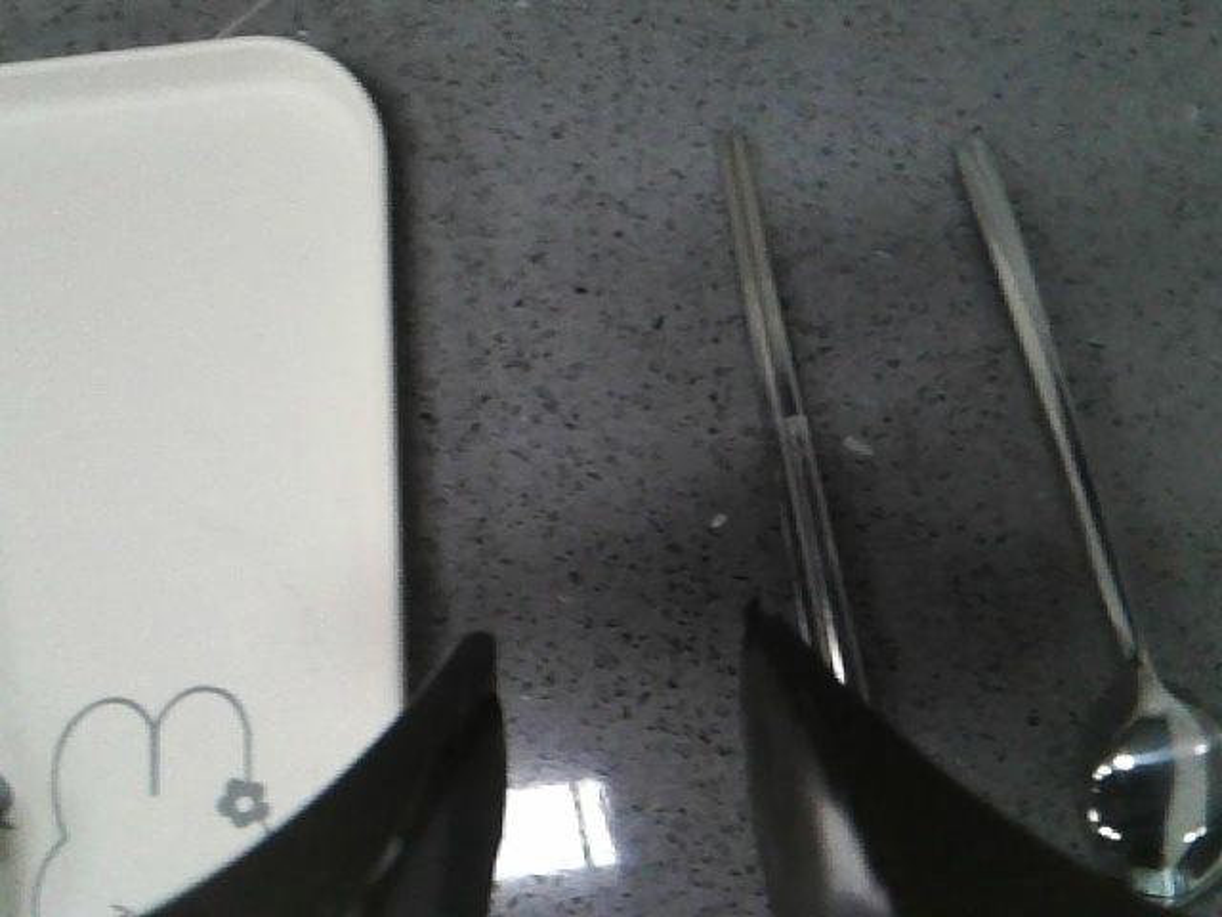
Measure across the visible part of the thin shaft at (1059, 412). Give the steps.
Actual size: about 13.1 cm
Endpoints: (969, 140), (1143, 664)
Apparent size = sqrt((1143 - 969)^2 + (664 - 140)^2) = 552 px
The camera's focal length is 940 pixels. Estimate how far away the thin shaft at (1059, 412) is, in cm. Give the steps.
Distance = focal length * actual size / apparent size = 940 * 13.1 / 552 = 22.3 cm
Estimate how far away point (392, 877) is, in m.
0.07
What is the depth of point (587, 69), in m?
0.25
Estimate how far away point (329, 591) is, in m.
0.23
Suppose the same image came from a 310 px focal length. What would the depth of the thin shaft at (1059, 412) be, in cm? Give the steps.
Distance = focal length * actual size / apparent size = 310 * 13.1 / 552 = 7.4 cm
